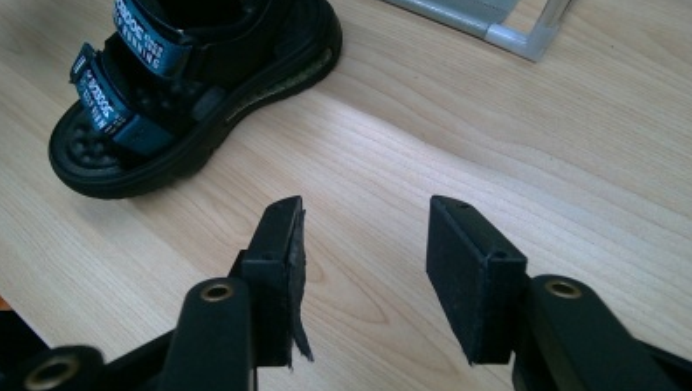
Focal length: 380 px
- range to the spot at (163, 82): 22.3 cm
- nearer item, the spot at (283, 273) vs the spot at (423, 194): The spot at (283, 273)
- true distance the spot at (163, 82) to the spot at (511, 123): 20.8 cm
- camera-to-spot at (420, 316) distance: 19.3 cm
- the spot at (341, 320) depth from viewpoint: 19.6 cm
